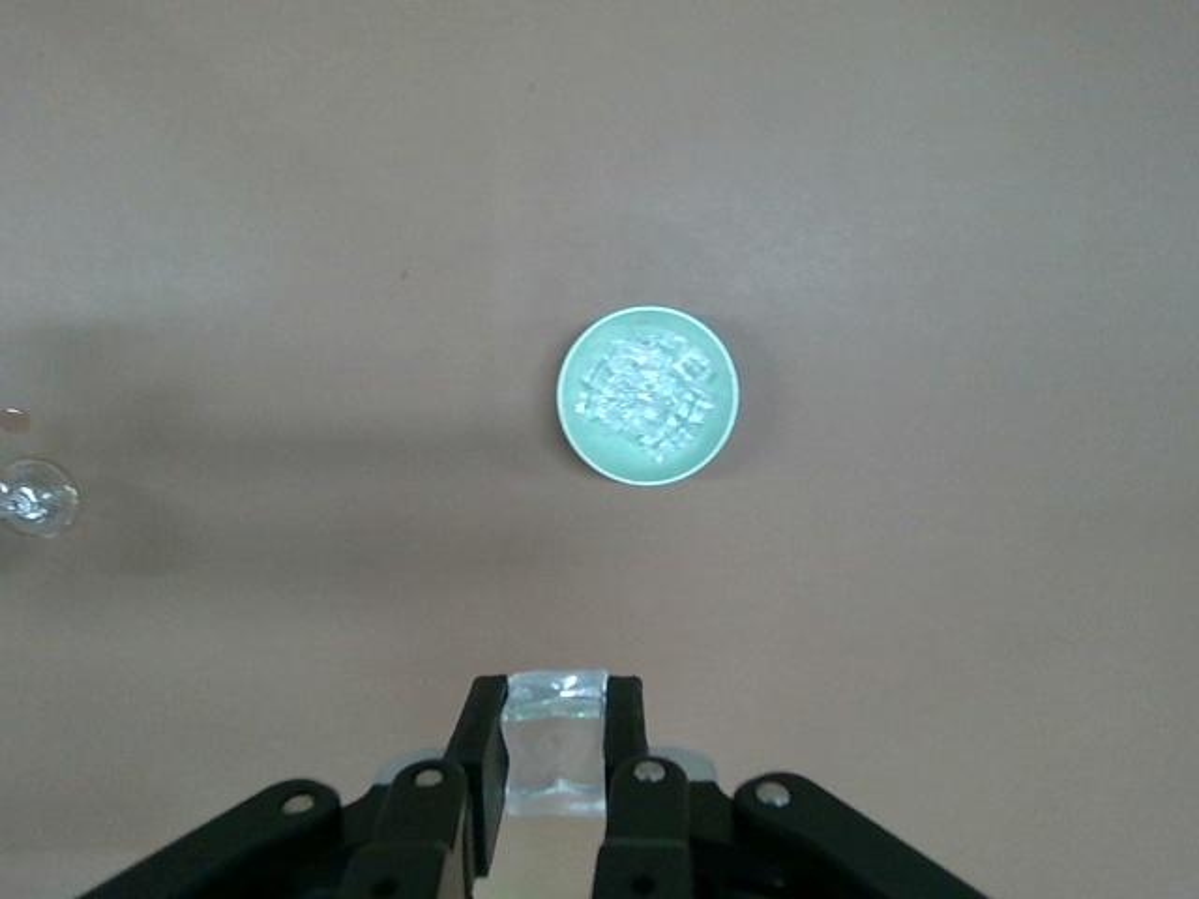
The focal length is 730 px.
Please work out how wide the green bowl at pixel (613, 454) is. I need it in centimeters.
13.8

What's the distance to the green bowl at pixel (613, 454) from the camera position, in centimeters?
57.5

